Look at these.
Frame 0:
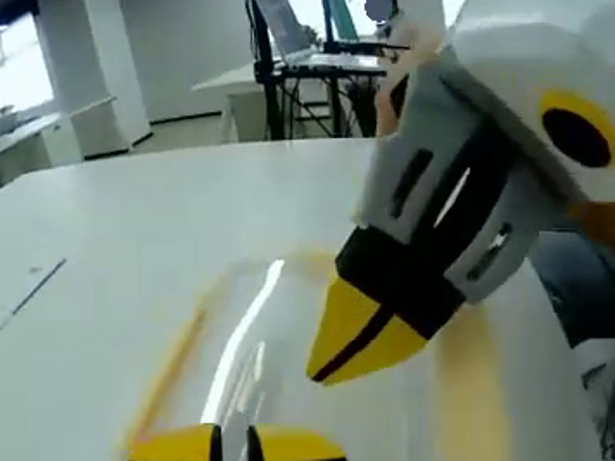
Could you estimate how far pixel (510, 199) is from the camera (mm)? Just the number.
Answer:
124
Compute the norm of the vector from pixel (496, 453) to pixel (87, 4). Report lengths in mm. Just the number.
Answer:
4681
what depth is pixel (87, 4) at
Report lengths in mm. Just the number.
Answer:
3010
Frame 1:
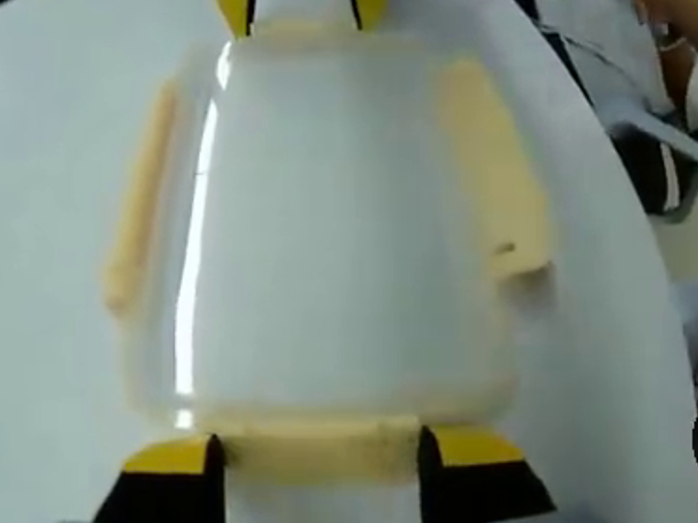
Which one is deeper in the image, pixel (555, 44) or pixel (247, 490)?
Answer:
pixel (555, 44)
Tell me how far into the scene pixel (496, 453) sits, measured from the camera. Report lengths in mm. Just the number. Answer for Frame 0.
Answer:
178
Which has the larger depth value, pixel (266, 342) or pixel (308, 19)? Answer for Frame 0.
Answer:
pixel (308, 19)
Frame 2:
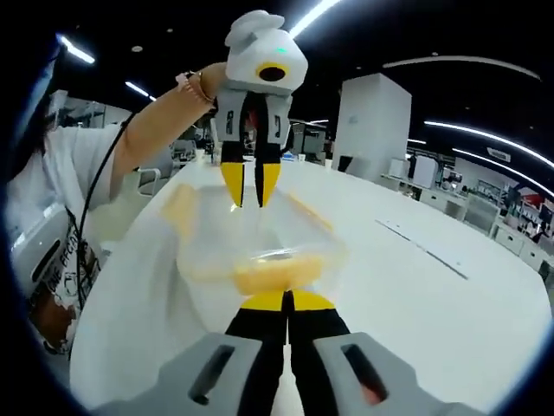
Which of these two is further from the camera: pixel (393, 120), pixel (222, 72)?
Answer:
pixel (393, 120)
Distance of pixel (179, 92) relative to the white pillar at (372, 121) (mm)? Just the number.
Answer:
3107
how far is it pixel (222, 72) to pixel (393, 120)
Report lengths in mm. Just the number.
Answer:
3401
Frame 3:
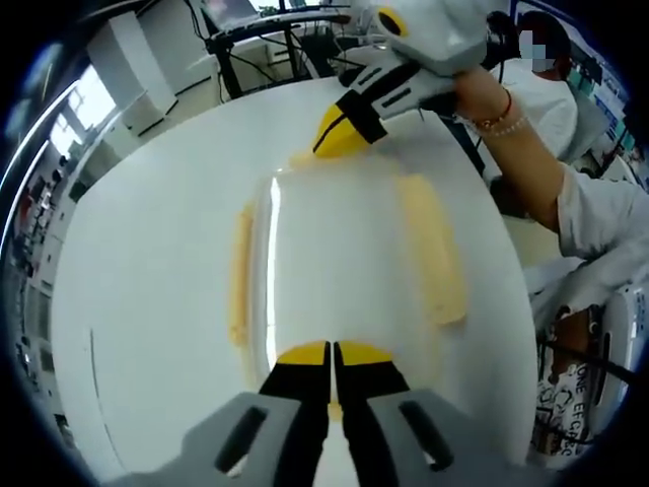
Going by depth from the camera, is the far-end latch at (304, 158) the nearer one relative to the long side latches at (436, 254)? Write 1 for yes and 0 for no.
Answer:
0
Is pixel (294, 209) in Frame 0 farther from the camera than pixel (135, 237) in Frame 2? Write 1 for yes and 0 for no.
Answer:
1
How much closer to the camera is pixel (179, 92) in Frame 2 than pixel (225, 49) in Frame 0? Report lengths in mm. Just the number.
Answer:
4086
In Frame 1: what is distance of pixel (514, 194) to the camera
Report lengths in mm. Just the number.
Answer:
163
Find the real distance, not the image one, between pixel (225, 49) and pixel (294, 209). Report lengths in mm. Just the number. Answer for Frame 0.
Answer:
4567
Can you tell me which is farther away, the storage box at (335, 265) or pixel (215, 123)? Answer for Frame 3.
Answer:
pixel (215, 123)
